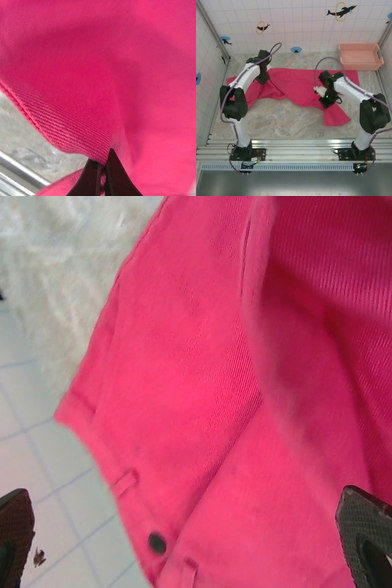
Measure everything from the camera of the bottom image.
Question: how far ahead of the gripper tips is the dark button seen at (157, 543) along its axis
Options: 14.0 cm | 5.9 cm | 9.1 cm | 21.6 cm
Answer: 14.0 cm

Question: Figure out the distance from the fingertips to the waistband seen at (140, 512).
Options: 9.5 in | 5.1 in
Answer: 9.5 in

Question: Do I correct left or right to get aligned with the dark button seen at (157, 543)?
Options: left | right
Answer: left

